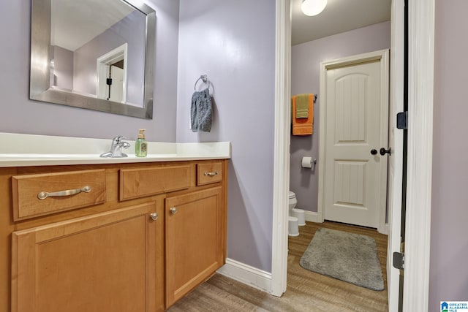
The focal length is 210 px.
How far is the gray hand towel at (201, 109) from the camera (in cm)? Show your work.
Edge pixels: (205, 88), (205, 131)
Real size ≈ 32.0 cm
Apparent size = 131 − 88 = 43 px
Distance from the camera = focal length × real size / apparent size = 210 × 32.0 / 43 = 156.3 cm
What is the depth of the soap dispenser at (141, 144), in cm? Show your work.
Edge pixels: (141, 128), (141, 157)
Real size ≈ 17.9 cm
Apparent size = 157 − 128 = 29 px
Distance from the camera = focal length × real size / apparent size = 210 × 17.9 / 29 = 129.6 cm
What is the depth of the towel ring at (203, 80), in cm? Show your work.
Edge pixels: (206, 74), (194, 91)
Real size ≈ 15.6 cm
Apparent size = √((206 − 194)² + (91 − 74)²) = 21 px
Distance from the camera = focal length × real size / apparent size = 210 × 15.6 / 21 = 156.0 cm
